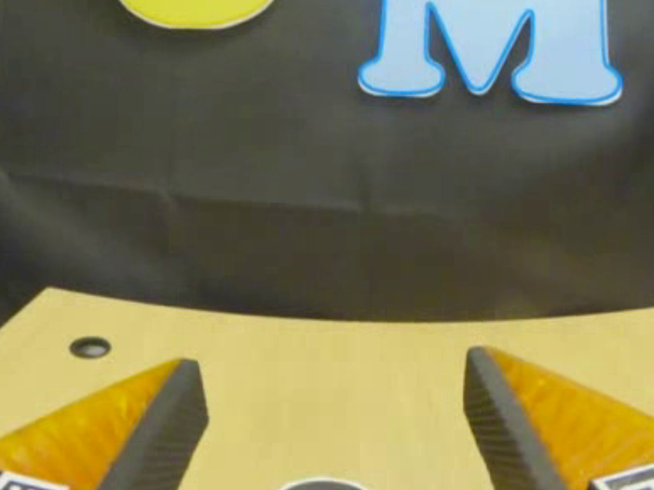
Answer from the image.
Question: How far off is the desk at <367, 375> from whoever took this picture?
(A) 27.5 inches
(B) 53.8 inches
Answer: (A)

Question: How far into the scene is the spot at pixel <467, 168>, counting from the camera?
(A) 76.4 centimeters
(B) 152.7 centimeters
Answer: (A)

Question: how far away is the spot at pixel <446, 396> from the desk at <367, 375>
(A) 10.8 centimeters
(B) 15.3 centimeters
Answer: (A)

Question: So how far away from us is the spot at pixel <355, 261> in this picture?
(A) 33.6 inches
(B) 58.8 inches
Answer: (A)

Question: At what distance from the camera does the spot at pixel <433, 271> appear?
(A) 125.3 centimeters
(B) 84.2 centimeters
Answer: (B)

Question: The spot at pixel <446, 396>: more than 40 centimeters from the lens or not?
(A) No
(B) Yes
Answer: (B)

